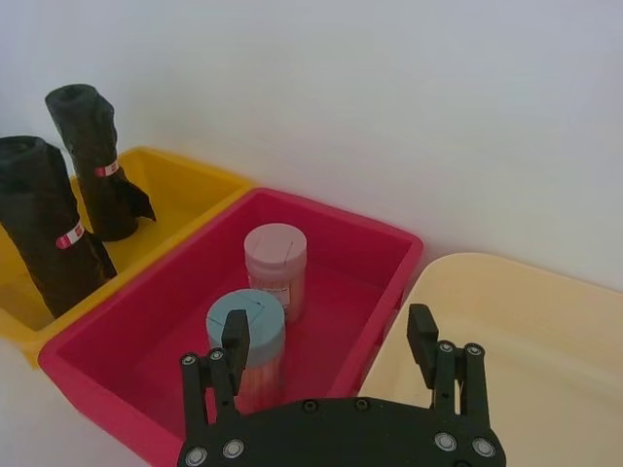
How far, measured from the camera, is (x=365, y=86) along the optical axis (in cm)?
30.0

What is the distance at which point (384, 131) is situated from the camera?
12.31 inches

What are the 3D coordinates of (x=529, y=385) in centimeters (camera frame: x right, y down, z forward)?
(16.9, 11.9, 29.7)

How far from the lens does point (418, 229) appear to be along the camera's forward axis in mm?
343

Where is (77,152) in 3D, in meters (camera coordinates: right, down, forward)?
(-0.219, -0.076, 0.353)

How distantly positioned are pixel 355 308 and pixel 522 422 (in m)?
0.15

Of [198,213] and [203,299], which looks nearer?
[203,299]

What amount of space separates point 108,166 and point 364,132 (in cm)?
25.2

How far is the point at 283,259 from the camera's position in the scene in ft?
0.94

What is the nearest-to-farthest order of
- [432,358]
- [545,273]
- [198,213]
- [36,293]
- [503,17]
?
1. [432,358]
2. [503,17]
3. [545,273]
4. [36,293]
5. [198,213]

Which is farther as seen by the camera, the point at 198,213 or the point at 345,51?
the point at 198,213

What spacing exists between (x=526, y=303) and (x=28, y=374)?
1.299ft

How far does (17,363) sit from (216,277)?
0.17 metres

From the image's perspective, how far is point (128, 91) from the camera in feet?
1.47

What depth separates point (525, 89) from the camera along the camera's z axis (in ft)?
0.81

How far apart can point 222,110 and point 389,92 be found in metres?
0.18

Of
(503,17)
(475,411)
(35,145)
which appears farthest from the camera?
(35,145)

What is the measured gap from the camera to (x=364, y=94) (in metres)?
0.30

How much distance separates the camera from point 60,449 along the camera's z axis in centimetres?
25.8

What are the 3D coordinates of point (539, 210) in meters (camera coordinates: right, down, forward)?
(0.167, -0.017, 0.280)

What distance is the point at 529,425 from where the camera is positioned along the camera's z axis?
27.5 centimetres

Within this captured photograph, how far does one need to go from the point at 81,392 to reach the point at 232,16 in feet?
1.00

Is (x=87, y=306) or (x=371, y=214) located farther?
(x=371, y=214)
